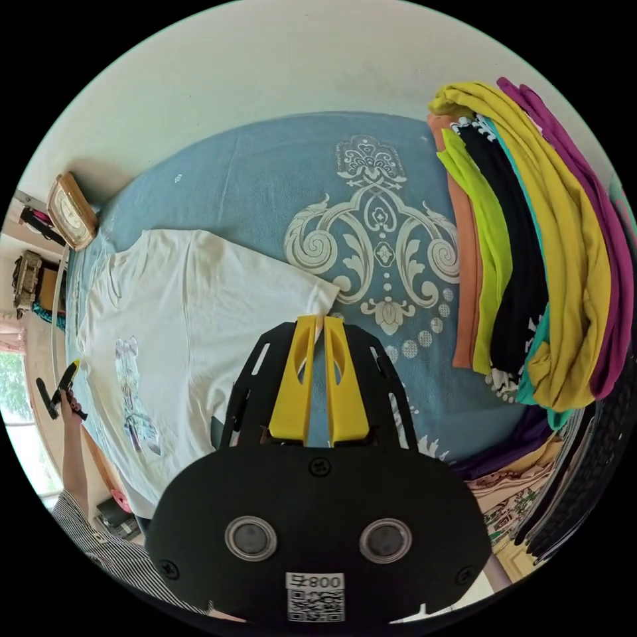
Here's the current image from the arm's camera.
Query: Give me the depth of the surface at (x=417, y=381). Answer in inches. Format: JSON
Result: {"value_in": 10}
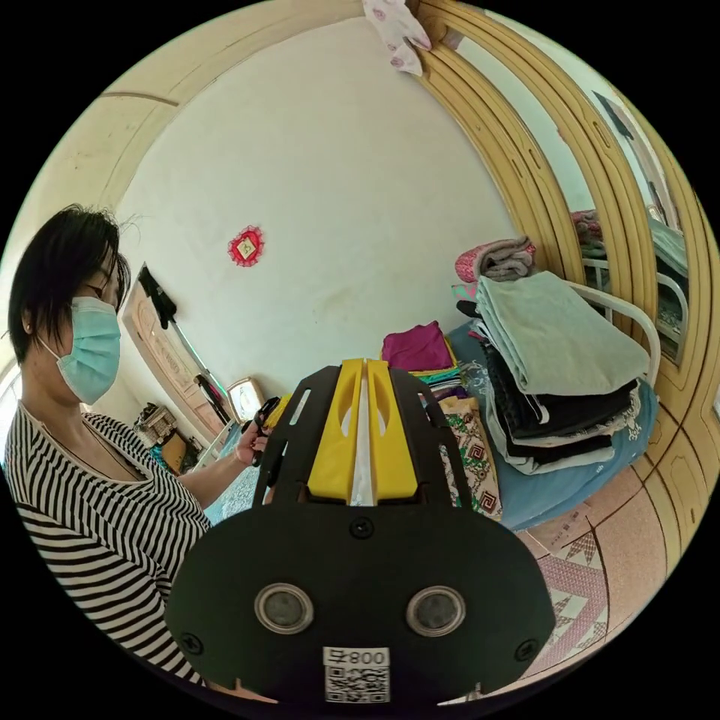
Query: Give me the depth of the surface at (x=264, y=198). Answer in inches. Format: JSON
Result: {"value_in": 49}
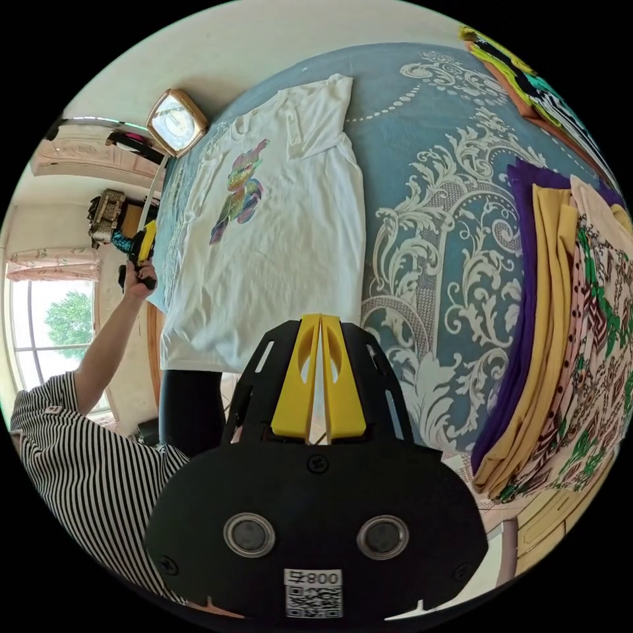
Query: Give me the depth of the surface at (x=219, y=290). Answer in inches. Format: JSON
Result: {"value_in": 18}
